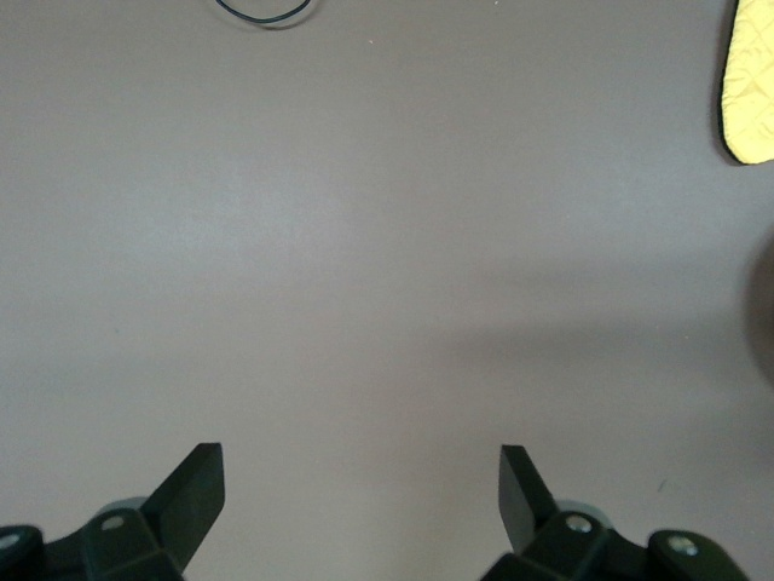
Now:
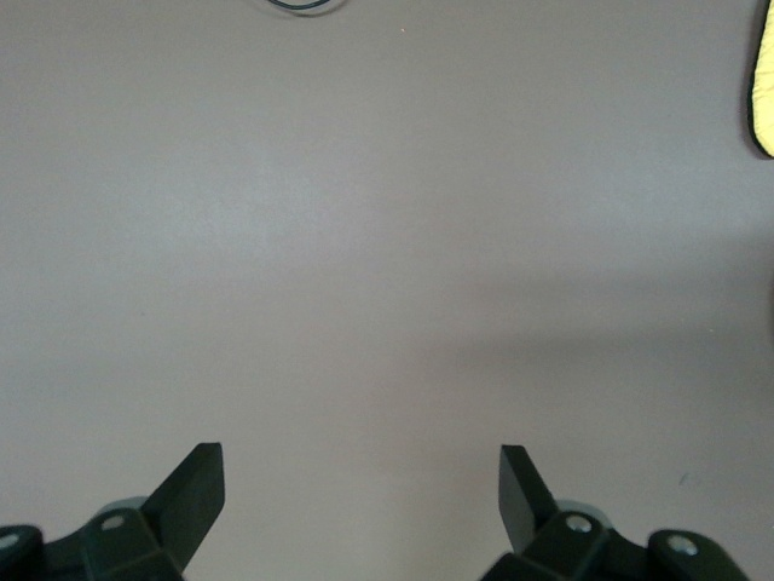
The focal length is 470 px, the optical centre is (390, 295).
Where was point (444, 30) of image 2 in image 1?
[412, 41]
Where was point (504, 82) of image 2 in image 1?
[474, 93]
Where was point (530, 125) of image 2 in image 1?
[501, 135]
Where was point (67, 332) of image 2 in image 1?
[41, 350]
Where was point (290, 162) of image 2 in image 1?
[261, 177]
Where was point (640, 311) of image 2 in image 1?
[615, 319]
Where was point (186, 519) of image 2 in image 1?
on the gripper
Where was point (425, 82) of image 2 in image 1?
[394, 94]
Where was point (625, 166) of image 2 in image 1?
[597, 174]
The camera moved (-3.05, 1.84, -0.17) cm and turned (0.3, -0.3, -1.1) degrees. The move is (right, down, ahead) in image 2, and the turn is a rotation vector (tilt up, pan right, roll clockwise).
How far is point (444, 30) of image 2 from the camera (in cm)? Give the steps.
In image 1: (412, 41)
Lens distortion: small
Corrected for the turn = (412, 41) rotated by (-0.3, 0.3, 1.1) degrees = (419, 45)
Disparity in x = 419 − 444 = -25 px
Pixels from centre = 419 − 390 = 29 px
Depth = (focal length × move right − pixels from centre × move ahead) ÷ disparity = (470 × (-3.05) − 29 × (-0.17)) ÷ (-25) = (-1433.5 − (-4.93)) ÷ (-25) = -1428.57 ÷ (-25) = 57.1 cm
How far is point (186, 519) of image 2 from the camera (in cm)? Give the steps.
In image 1: it moves with the camera, so can't triangulate
Depth ≈ 12.5 cm
